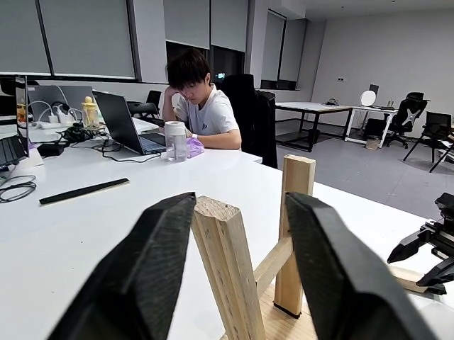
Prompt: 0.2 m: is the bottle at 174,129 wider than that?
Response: no

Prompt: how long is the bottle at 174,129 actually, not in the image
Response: ~0.153 m

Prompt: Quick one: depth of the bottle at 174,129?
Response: ~0.811 m

